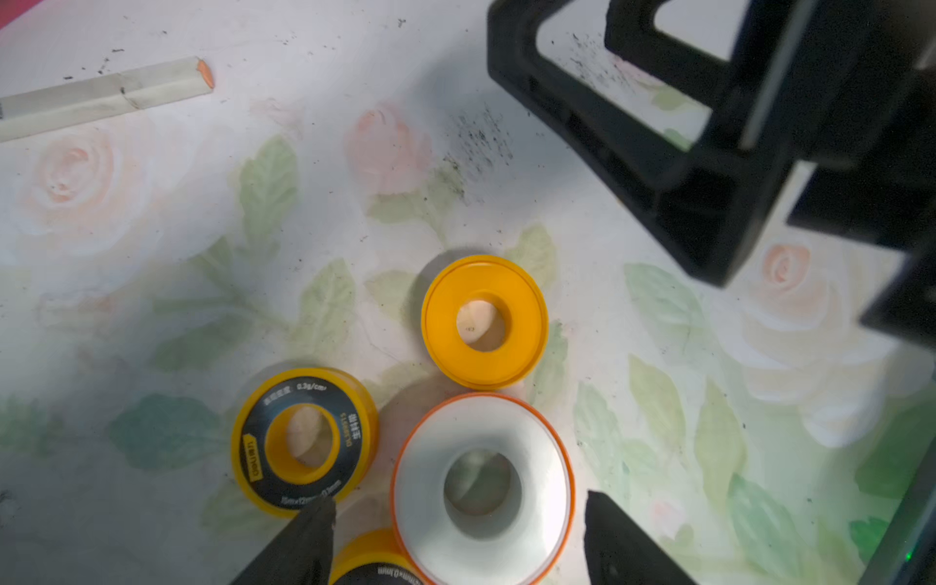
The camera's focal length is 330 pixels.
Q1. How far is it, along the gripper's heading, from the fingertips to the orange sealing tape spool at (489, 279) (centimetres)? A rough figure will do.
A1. 7 centimetres

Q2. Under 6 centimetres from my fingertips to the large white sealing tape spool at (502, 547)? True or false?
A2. true

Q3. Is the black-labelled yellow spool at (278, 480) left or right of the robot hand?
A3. left

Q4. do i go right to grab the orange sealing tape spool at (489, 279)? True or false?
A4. true

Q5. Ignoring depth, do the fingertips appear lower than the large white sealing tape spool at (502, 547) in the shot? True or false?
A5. false

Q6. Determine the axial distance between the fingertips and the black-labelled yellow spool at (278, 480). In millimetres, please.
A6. 23 millimetres

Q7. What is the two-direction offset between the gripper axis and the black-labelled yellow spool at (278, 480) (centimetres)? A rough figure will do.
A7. left by 7 centimetres / down by 2 centimetres

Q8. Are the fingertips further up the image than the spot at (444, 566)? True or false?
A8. true

